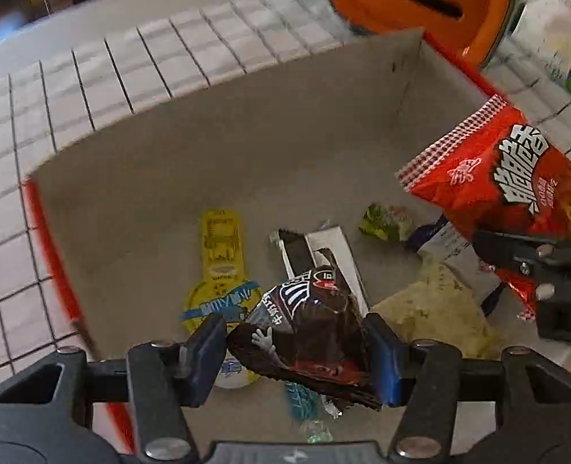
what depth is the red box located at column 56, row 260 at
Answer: 16.8 centimeters
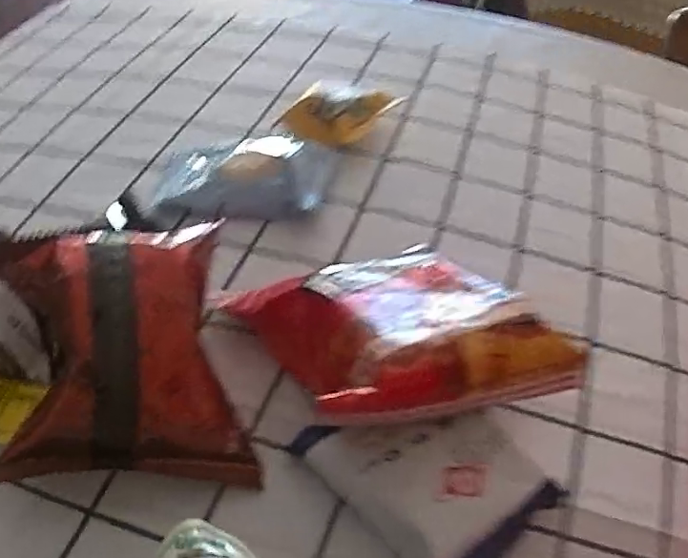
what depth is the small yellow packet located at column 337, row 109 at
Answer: 37.5 centimeters
